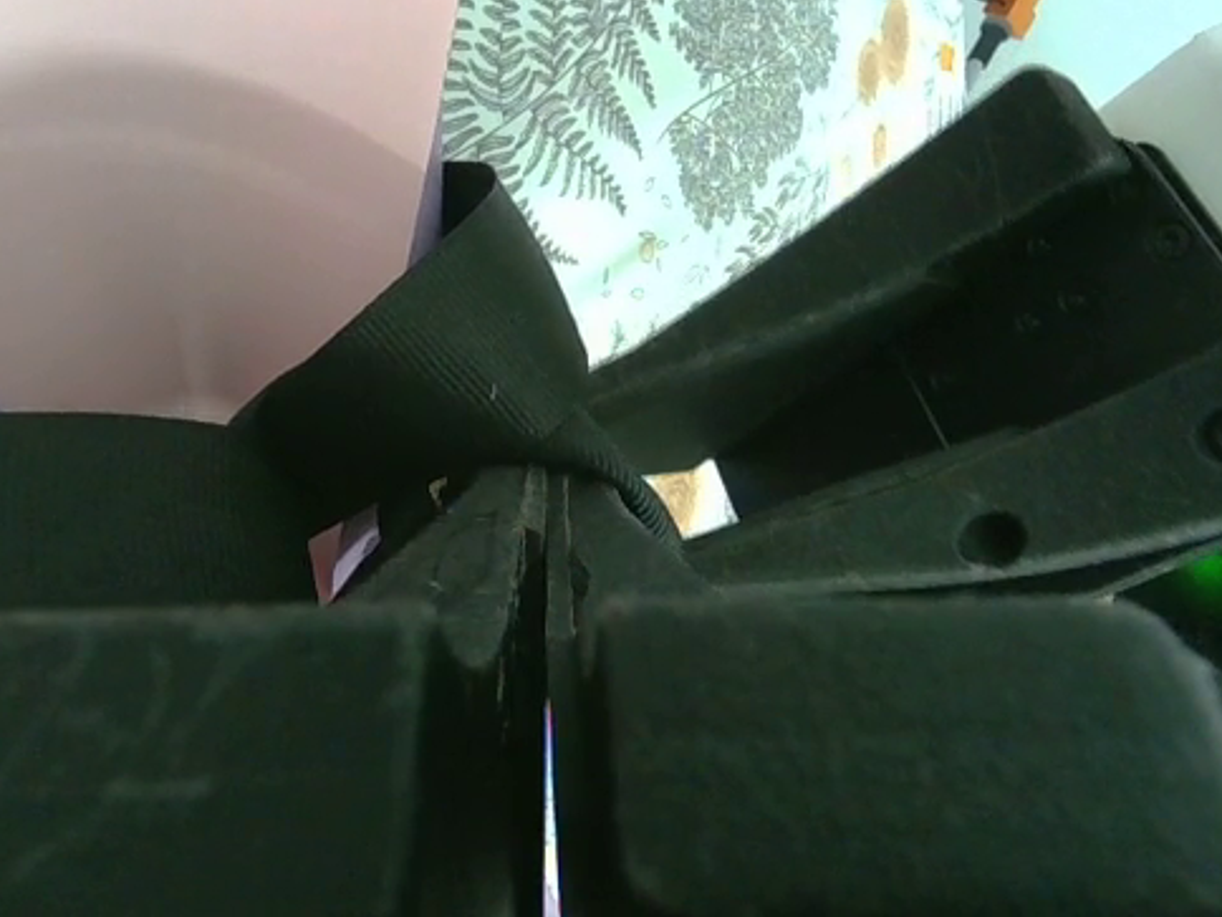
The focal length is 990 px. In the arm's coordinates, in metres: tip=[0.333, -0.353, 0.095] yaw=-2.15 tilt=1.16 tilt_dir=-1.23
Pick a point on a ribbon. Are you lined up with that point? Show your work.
Ribbon: pixel (417, 370)
Where the gripper would land if it went straight down: (220, 396)
Error right in the image ≈ -0.032 m (as if seen from straight overhead; perspective puts the point's pixel right of the landing spot)
Error up in the image ≈ 0.014 m
Image right, in the arm's axes = (cos(yaw), sin(yaw)) = (cos(-2.15), sin(-2.15)) = (-0.547, -0.837)
Image up, in the arm's axes = (-sin(yaw), cos(yaw)) = (0.837, -0.547)
Move = error right × image right + error up × image up = -0.032 × (-0.547, -0.837) + 0.014 × (0.837, -0.547) = (0.029, 0.019) m
Target = tip + move = (0.333, -0.353) + (0.029, 0.019) = (0.362, -0.334) m
Distance to move = √(0.029² + 0.019²) = 0.035 m
Lined up (within 0.02 m)? 0.035 ≥ 0.02, so no
